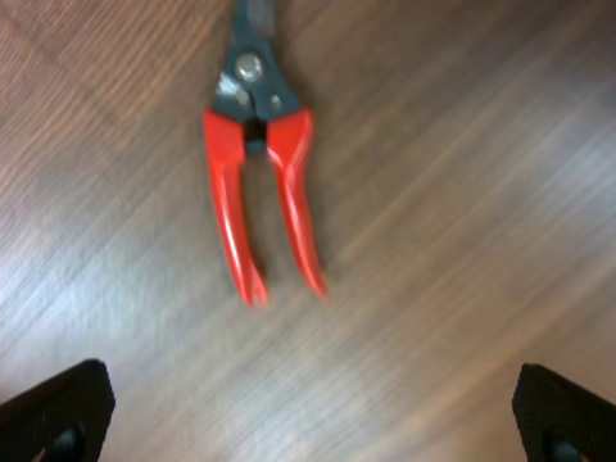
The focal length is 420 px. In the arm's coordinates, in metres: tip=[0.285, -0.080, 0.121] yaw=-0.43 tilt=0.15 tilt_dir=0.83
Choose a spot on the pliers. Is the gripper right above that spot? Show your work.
Pliers: pixel (257, 117)
Going straight down, the gripper lands at: (304, 231)
Error right in the image ≈ -0.021 m
Error up in the image ≈ 0.056 m
Image right, in the arm's axes = (cos(yaw), sin(yaw)) = (cos(-0.43), sin(-0.43)) = (0.909, -0.417)
Image up, in the arm's axes = (-sin(yaw), cos(yaw)) = (0.417, 0.909)
Move = error right × image right + error up × image up = -0.021 × (0.909, -0.417) + 0.056 × (0.417, 0.909) = (0.004, 0.060) m
New position = tip + move = (0.285, -0.080) + (0.004, 0.060) = (0.289, -0.020) m
Distance to move = √(0.004² + 0.060²) = 0.060 m
Lined up (within 0.02 m)? 0.060 ≥ 0.02, so no
